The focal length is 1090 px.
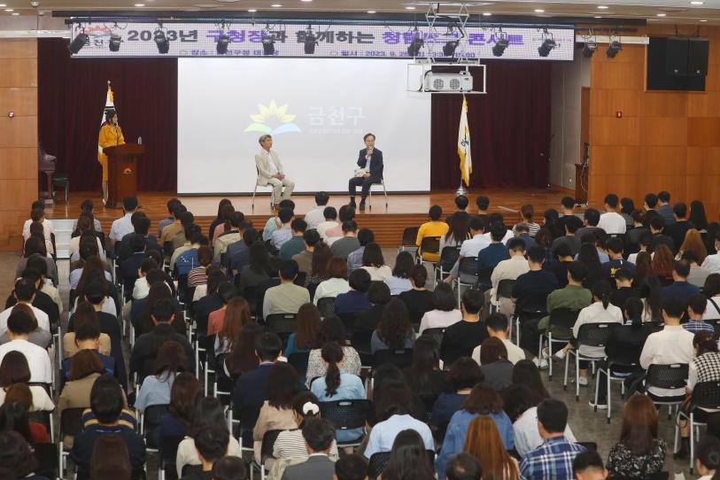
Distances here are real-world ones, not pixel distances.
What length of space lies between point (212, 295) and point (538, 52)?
8826 mm

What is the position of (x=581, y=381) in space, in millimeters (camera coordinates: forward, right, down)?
(9240, 1880, 1199)

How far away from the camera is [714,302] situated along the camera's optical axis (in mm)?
8515

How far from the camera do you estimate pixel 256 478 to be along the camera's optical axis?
7.18 m

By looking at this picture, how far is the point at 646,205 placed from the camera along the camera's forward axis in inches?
525

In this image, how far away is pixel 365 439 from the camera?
6.43 m

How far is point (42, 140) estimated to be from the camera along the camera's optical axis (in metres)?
19.0

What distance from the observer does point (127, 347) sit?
1034 cm

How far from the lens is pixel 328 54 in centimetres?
1540

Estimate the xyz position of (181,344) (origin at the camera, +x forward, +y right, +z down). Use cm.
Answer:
(682, -112, 66)

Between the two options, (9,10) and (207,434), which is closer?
(207,434)

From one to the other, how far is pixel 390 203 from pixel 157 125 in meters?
4.74

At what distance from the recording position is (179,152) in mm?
18231

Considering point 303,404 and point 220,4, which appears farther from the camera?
point 220,4

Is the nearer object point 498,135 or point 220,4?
point 220,4

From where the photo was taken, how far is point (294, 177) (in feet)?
60.5

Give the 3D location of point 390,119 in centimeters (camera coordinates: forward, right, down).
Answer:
(1871, 52, -208)

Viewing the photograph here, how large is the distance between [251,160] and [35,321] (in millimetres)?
11249

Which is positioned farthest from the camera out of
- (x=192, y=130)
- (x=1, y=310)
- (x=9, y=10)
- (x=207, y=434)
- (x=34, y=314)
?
(x=192, y=130)

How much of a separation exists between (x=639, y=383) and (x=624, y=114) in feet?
35.5

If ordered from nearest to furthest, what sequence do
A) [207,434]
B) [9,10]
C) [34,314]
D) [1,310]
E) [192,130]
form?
1. [207,434]
2. [34,314]
3. [1,310]
4. [9,10]
5. [192,130]

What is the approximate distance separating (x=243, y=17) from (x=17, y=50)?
11.7 ft

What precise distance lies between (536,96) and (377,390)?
15438mm
